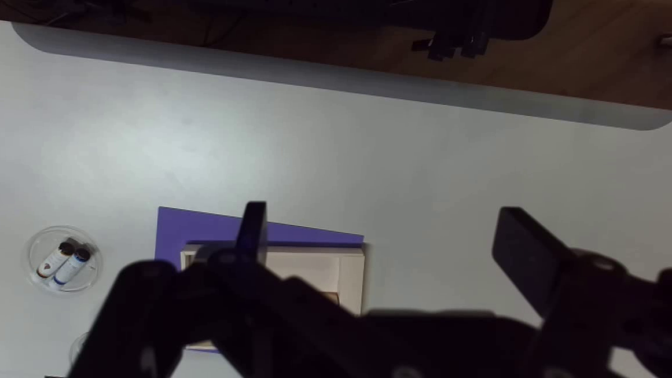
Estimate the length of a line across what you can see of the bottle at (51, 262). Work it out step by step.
Physical span ≈ 6.9 cm
Edge pixels: (39, 276), (70, 244)
Span in pixels = √((70 − 39)² + (276 − 244)²) = 45 px
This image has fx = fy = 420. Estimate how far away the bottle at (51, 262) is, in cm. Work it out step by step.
Depth = focal length × physical span ÷ span in pixels = 420 × 6.9 ÷ 45 = 64.4 cm
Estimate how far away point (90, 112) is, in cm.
61.9
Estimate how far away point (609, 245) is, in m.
0.700
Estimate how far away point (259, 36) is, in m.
1.479
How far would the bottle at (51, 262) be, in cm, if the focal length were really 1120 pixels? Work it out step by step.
Depth = focal length × physical span ÷ span in pixels = 1120 × 6.9 ÷ 45 = 171.7 cm
